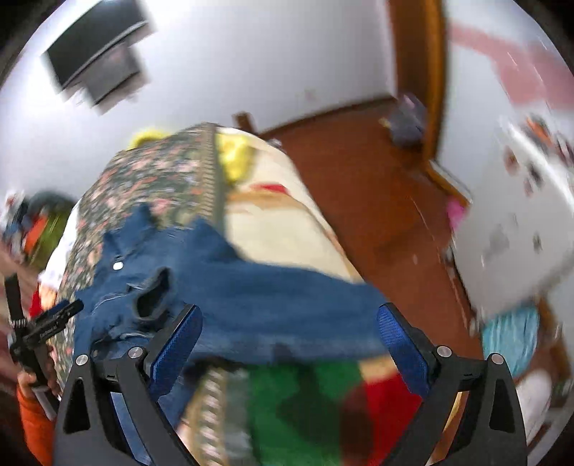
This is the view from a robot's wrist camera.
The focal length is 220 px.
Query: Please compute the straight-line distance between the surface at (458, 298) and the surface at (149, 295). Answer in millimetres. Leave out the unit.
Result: 966
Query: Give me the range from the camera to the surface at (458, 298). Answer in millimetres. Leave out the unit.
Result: 660
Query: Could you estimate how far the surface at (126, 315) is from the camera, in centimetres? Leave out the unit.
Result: 27.5
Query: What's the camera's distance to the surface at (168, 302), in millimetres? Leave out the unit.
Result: 263
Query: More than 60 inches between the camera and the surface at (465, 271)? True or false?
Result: false
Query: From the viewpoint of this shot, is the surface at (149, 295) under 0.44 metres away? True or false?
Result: true
